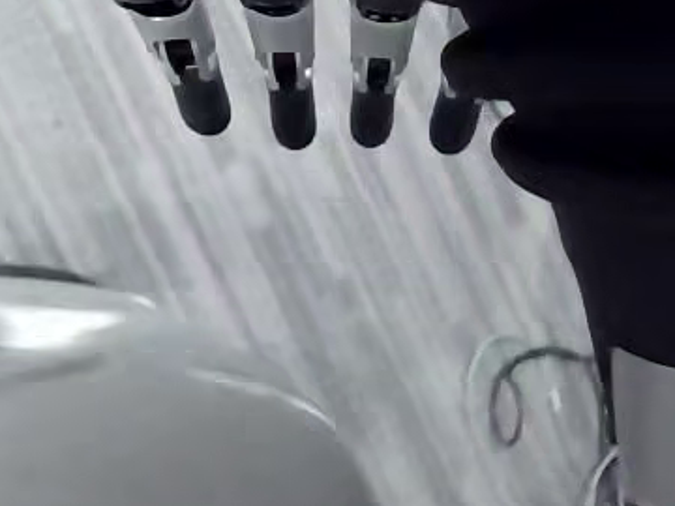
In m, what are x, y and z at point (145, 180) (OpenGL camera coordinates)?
(-0.225, 0.085, -0.671)

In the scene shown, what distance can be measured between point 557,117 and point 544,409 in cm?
92.0

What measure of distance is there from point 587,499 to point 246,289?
2.140ft

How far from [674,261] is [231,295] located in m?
0.66

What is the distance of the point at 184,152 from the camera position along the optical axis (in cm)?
69.6

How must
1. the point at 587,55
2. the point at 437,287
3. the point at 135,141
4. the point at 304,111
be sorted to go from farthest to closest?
the point at 437,287, the point at 135,141, the point at 304,111, the point at 587,55

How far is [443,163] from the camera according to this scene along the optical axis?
2.863ft

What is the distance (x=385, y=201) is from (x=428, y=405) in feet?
0.98

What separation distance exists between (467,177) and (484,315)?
0.719 feet

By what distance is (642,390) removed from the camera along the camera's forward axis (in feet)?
0.27

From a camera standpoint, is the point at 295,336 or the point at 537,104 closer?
the point at 537,104

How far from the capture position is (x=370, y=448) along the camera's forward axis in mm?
760

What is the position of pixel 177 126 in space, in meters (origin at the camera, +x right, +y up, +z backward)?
(-0.195, 0.154, -0.694)

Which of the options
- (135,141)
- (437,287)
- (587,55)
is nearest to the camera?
(587,55)

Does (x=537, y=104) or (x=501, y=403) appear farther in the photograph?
(x=501, y=403)

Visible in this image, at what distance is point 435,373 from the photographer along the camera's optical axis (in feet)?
2.70

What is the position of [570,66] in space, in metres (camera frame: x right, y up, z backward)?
(0.026, 0.021, -0.062)

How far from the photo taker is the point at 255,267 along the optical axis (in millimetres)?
719

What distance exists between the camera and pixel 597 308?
3.25 inches

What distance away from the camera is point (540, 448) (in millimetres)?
881

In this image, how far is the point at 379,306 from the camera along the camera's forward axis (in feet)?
2.61

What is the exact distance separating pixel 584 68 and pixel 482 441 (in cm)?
85.5

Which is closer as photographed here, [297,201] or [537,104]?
[537,104]
